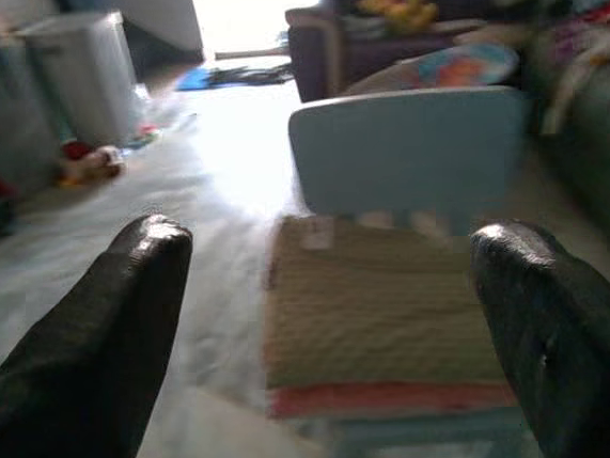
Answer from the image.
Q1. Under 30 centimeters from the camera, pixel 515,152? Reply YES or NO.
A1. NO

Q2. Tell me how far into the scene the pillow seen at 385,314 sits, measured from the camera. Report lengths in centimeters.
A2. 62.6 centimeters

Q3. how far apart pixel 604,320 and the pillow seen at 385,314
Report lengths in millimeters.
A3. 578 millimeters

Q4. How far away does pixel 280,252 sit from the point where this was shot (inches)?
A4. 28.1 inches

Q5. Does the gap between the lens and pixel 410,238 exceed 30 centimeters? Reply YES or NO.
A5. YES

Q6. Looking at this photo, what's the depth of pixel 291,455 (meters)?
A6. 0.897 meters

